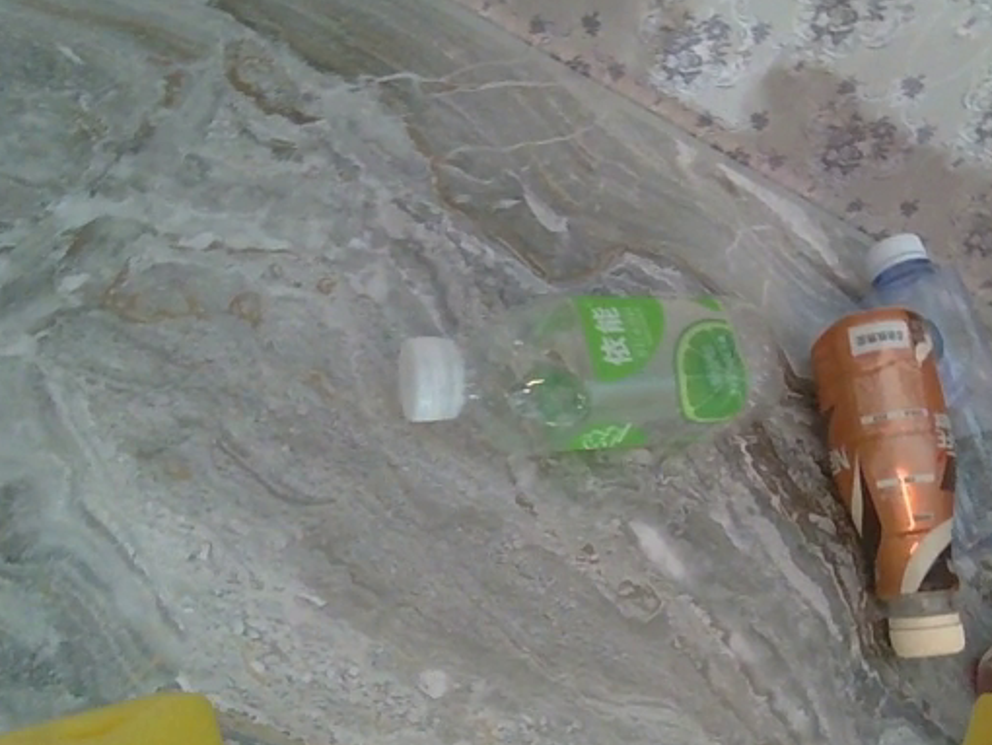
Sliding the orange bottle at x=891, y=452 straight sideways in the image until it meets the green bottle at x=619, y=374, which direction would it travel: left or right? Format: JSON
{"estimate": "left"}

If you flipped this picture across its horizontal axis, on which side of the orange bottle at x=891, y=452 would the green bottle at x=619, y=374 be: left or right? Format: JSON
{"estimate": "left"}

